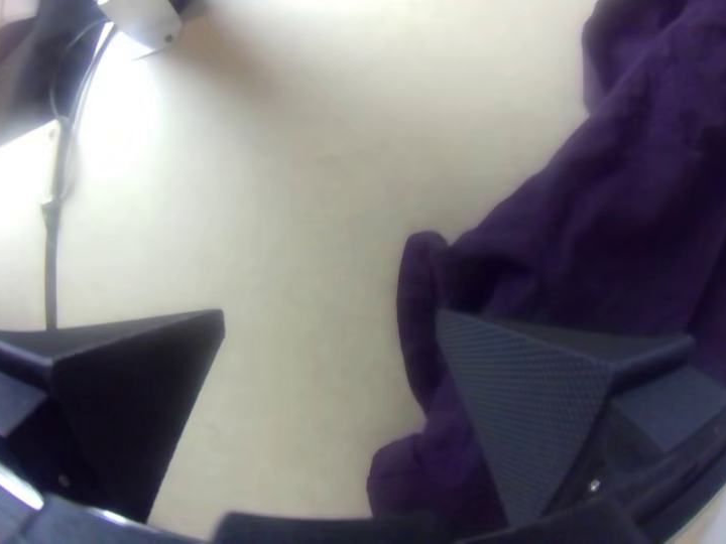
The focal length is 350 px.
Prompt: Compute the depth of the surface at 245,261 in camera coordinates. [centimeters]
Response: 19.5 cm

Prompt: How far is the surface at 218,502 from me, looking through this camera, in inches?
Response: 7.5 in

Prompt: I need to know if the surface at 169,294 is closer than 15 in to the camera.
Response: Yes

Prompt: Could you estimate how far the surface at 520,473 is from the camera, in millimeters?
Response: 64 mm

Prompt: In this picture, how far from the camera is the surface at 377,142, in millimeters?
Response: 195 mm

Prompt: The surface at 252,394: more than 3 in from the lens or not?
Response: Yes

